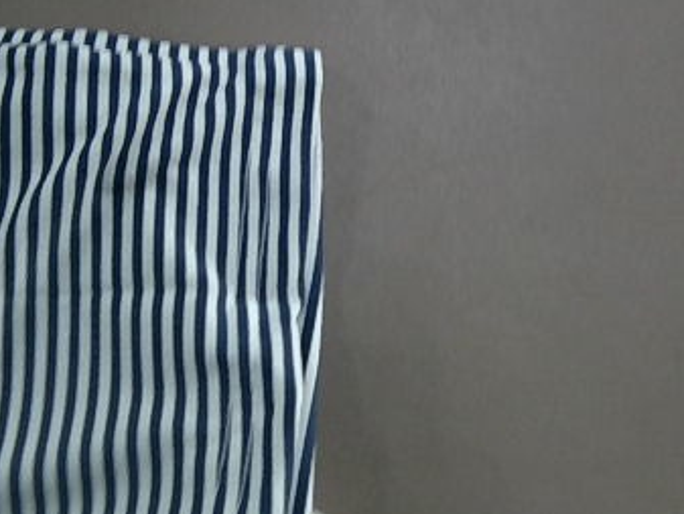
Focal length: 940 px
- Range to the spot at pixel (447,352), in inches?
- Approximately 10.9 inches
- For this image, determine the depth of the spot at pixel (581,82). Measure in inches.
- Approximately 12.1 inches
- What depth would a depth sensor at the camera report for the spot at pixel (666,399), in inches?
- Approximately 11.0 inches
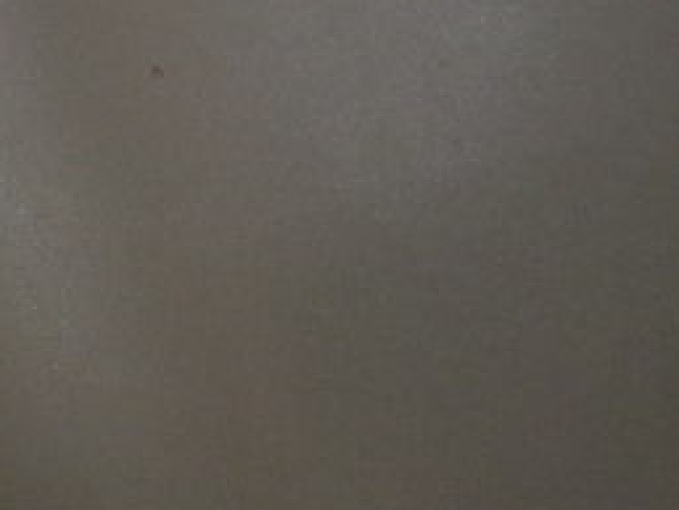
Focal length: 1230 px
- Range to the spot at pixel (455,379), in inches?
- Approximately 10.8 inches
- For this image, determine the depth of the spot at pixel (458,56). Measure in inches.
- Approximately 12.0 inches
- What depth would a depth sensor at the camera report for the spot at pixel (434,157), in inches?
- Approximately 11.6 inches
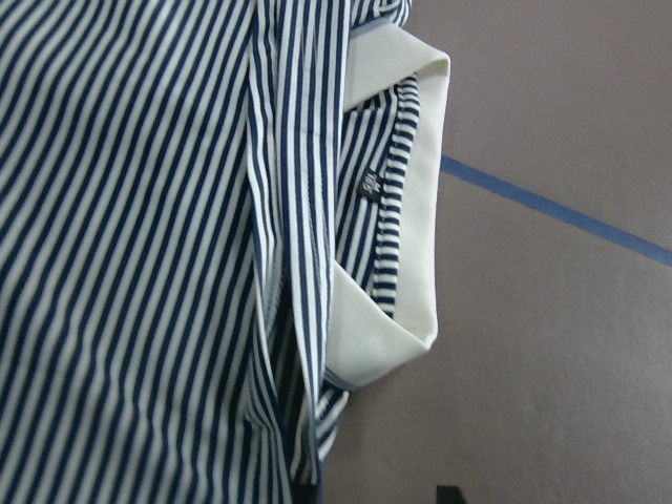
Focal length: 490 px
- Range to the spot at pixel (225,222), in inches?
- Approximately 8.1 inches
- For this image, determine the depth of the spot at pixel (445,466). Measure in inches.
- Approximately 8.3 inches
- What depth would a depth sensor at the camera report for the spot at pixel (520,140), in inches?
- Approximately 11.3 inches
